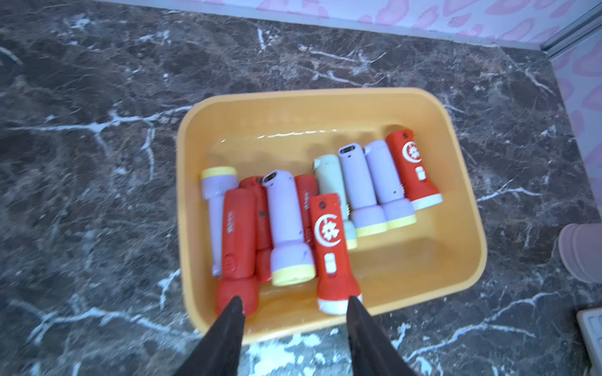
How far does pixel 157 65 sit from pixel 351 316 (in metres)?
0.393

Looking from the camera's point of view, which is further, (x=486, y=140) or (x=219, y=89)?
(x=486, y=140)

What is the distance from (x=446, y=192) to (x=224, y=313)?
0.322 metres

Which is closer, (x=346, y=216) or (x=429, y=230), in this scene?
(x=346, y=216)

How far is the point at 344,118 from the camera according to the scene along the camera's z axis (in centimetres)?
31.6

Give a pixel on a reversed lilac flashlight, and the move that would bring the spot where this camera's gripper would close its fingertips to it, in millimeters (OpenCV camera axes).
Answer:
[217,195], offset (-94, -40, 161)

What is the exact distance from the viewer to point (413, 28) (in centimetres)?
42.4

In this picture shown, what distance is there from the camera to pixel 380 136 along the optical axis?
345mm

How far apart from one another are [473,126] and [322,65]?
0.296 m

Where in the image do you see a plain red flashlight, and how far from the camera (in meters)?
(237, 234), 0.223 meters

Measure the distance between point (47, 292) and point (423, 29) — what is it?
707mm

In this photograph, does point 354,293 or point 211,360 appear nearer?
point 211,360

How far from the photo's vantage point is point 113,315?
9.72 inches

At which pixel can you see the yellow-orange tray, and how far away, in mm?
(293, 94), 261 mm

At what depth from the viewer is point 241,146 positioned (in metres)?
0.306

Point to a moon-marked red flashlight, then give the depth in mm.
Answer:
(328,241), 233 mm

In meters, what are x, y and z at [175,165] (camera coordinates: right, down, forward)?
(-0.165, -0.027, 0.293)

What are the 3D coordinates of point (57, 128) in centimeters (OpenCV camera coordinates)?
(-31.3, -7.1, 27.9)

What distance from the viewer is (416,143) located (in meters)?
0.327

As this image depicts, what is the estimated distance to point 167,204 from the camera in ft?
0.923

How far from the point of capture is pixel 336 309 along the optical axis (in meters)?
0.215
